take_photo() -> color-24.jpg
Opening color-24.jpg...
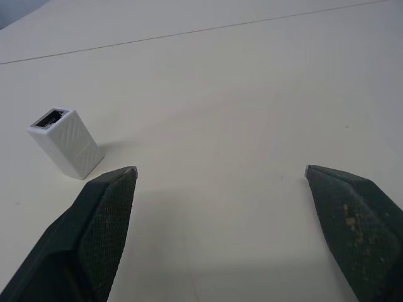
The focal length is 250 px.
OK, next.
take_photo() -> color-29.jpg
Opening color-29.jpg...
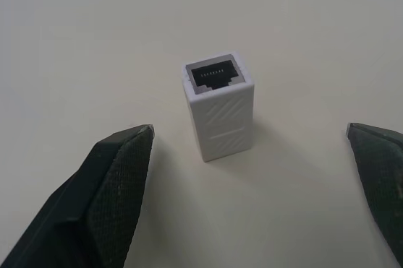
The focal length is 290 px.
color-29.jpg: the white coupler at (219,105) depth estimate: 8.8cm
